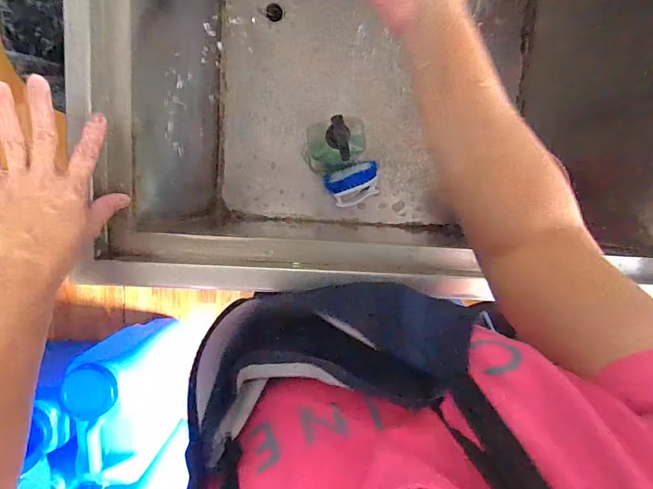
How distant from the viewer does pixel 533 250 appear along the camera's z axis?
0.971ft

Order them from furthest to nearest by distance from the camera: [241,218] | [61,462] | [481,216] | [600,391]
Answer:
[61,462], [241,218], [481,216], [600,391]

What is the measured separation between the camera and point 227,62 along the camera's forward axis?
2.595 feet

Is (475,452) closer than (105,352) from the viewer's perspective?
Yes

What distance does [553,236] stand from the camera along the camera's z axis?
285 millimetres

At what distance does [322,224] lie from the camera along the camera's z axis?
2.763 ft

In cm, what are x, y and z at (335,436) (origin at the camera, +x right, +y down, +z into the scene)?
(0.5, 11.5, 23.6)

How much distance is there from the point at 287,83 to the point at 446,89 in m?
0.556

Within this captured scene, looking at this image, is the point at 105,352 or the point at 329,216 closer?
the point at 329,216

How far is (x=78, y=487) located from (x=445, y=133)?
1.257m

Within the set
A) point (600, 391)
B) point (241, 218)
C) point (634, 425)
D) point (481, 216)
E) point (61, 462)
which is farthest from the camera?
point (61, 462)

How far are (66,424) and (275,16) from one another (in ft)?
3.593

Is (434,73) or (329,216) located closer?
(434,73)

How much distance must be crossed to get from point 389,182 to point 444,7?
533 millimetres

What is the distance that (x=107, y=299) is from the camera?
138.4 cm

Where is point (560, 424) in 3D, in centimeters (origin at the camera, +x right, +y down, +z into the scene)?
(11.1, 8.5, 18.8)

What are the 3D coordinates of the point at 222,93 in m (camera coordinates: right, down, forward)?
(-0.211, -0.308, 0.806)

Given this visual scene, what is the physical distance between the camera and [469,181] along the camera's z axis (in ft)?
1.086

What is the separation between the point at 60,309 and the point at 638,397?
5.195ft

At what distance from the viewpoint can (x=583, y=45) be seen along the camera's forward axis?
0.654 m

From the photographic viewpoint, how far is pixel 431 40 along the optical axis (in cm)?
32.9

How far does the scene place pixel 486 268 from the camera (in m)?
0.332

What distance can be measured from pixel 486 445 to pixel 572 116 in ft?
2.283
